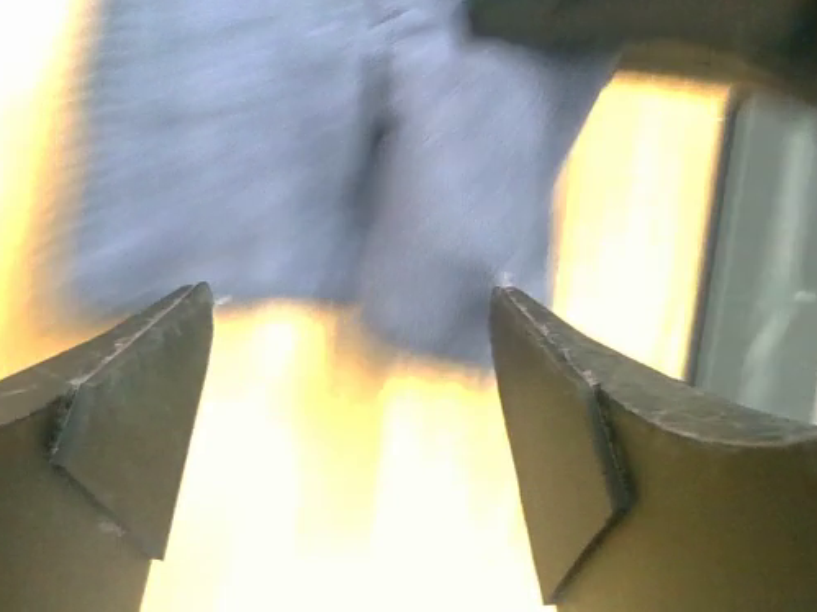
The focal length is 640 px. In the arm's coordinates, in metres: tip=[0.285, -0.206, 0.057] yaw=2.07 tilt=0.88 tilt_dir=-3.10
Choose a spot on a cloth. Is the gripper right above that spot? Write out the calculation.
Cloth: pixel (306, 133)
Going straight down, the gripper lands at: (283, 267)
Offset right in the picture ~ 0.008 m
Offset up in the picture ~ 0.039 m
Picture right, in the arm's axes = (cos(yaw), sin(yaw)) = (cos(2.07), sin(2.07)) = (-0.479, 0.878)
Picture up, in the arm's axes = (-sin(yaw), cos(yaw)) = (-0.878, -0.479)
Move = offset right * picture right + offset up * picture up = 0.008 * (-0.479, 0.878) + 0.039 * (-0.878, -0.479) = (-0.038, -0.012) m
New position = tip + move = (0.285, -0.206) + (-0.038, -0.012) = (0.247, -0.218) m
Distance to move = sqrt((-0.038)**2 + (-0.012)**2) = 0.040 m
Lined up (within 0.02 m)? 0.040 >= 0.02, so no
